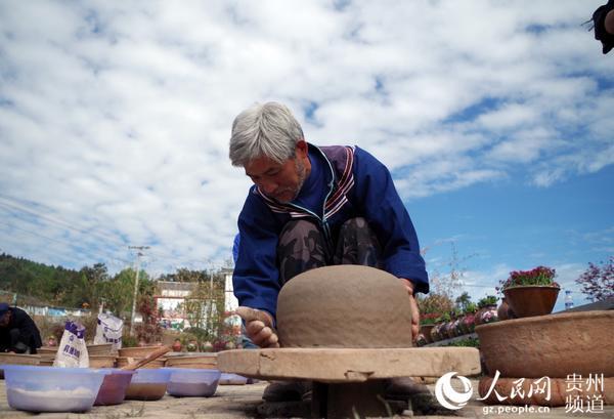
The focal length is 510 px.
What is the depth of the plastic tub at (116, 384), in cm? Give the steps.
Edge pixels: (94, 405), (133, 371)
Actual size ≈ 27.2 cm
Size in the image = √((133 − 94)² + (405 − 371)²) = 52 px
Depth = focal length × actual size ÷ size in the image = 510 × 27.2 ÷ 52 = 266.8 cm
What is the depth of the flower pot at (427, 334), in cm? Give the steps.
Edge pixels: (426, 324), (426, 344)
Actual size ≈ 32.9 cm
Size in the image = 344 − 324 = 20 px
Depth = focal length × actual size ÷ size in the image = 510 × 32.9 ÷ 20 = 839.0 cm
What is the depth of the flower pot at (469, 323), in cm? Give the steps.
Edge pixels: (469, 313), (469, 333)
Actual size ≈ 26.5 cm
Size in the image = 333 − 313 = 20 px
Depth = focal length × actual size ÷ size in the image = 510 × 26.5 ÷ 20 = 675.8 cm
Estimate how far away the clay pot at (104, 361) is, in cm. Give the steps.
Edge pixels: (89, 361), (115, 361)
Actual size ≈ 20.8 cm
Size in the image = 115 − 89 = 26 px
Depth = focal length × actual size ÷ size in the image = 510 × 20.8 ÷ 26 = 408.0 cm
